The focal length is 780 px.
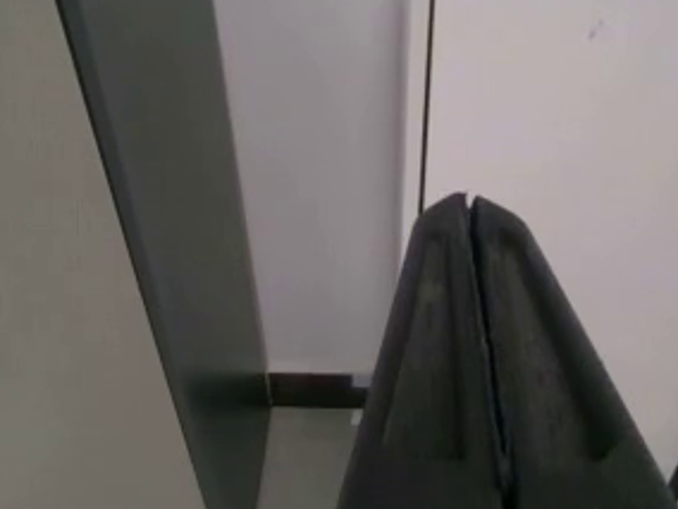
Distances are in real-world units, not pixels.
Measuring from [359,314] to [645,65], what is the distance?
54.7cm

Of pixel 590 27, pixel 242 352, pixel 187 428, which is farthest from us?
pixel 242 352

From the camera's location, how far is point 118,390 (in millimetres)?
569

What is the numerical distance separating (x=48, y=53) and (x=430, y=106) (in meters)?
0.18

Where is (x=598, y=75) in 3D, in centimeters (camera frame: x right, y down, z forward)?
(12.2, -8.5, 36.7)

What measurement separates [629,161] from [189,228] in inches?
12.05

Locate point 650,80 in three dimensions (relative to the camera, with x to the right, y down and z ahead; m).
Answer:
(0.147, -0.083, 0.367)

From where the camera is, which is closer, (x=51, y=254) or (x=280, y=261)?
(x=51, y=254)

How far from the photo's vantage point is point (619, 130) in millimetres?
388

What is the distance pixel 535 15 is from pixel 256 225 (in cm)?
48.3

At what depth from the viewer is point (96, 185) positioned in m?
0.43

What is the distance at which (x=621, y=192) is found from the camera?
1.365 ft

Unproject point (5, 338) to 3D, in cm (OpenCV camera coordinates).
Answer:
(-21.9, 5.5, 53.8)

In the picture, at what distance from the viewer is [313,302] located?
34.04 inches

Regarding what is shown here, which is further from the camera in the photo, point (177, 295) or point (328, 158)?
point (328, 158)

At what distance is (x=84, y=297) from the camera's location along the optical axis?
501mm

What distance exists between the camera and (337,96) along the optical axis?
26.84 inches

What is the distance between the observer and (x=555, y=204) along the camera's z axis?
0.42 m

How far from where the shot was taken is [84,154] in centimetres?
42.0

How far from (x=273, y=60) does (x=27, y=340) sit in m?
0.29

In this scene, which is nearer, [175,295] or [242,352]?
[175,295]

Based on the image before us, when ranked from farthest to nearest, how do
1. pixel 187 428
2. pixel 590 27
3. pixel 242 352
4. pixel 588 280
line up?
pixel 242 352 → pixel 187 428 → pixel 588 280 → pixel 590 27

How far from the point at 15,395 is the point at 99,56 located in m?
0.30
